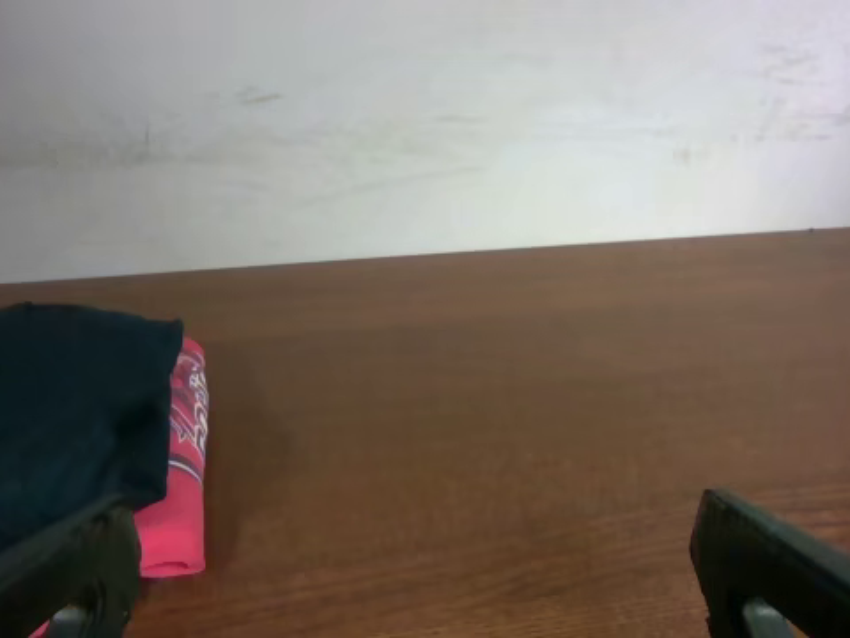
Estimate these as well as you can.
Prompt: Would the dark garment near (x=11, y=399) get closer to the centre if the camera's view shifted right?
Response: no

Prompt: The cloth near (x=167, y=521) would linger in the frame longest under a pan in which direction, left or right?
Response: left

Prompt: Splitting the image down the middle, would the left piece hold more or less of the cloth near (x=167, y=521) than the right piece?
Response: more

